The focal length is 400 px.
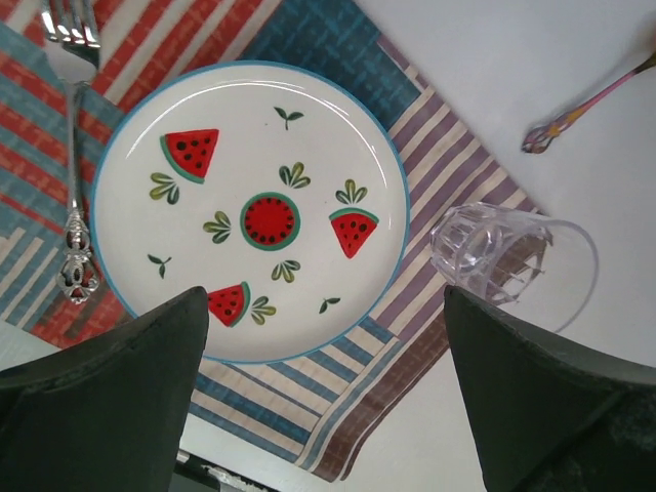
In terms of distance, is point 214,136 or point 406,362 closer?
point 214,136

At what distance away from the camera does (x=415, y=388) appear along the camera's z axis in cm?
36.9

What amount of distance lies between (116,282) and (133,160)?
7.8 centimetres

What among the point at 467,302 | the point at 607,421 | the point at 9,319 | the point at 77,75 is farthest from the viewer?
the point at 9,319

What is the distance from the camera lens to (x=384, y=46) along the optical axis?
0.261m

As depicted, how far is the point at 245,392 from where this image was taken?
32.3 centimetres

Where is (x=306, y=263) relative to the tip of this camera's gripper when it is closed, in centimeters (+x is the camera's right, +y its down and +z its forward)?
(-1.5, -0.6, 14.4)

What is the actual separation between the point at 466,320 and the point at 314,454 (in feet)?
0.920

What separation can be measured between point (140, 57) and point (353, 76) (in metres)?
0.131

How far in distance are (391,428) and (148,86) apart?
0.347 m

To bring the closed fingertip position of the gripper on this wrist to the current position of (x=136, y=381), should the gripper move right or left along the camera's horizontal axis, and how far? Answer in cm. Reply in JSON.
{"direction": "left", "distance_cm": 4.4}

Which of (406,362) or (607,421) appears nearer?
(607,421)

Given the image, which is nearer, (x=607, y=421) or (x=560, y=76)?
(x=607, y=421)

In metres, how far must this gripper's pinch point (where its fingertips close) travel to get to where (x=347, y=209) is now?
0.145

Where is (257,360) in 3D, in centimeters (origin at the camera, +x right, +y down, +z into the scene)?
(-5.4, 8.4, 29.4)

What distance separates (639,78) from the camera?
0.318m

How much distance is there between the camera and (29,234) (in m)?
0.249

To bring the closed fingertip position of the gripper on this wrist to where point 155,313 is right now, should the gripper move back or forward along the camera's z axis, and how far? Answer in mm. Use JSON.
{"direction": "back", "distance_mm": 34}

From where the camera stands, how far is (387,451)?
387mm

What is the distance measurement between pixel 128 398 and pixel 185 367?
35mm

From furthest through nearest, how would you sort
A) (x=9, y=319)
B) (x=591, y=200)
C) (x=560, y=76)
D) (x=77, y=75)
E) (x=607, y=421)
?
1. (x=591, y=200)
2. (x=560, y=76)
3. (x=9, y=319)
4. (x=77, y=75)
5. (x=607, y=421)

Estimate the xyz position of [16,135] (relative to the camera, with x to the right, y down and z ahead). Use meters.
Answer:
(-0.184, -0.065, 0.231)

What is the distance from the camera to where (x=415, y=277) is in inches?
12.89

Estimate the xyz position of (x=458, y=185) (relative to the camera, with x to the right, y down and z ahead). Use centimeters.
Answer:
(9.9, -4.8, 30.9)

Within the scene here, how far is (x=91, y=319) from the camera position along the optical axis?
274mm

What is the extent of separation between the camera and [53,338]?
26.8 centimetres
